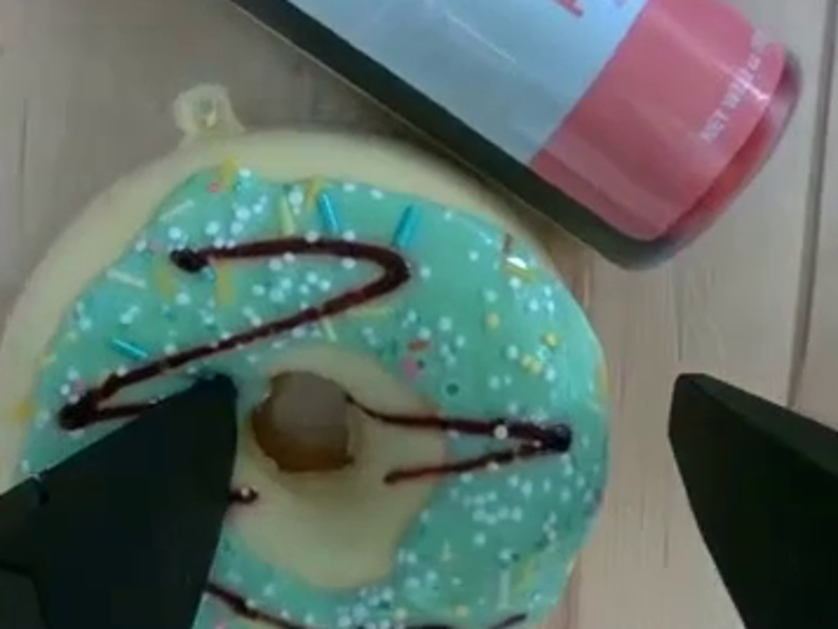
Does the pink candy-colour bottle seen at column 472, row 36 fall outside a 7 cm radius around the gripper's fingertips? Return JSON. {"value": false}
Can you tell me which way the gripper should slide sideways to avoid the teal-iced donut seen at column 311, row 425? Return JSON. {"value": "right"}
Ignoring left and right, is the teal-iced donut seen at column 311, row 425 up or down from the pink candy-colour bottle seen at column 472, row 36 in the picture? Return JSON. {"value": "down"}
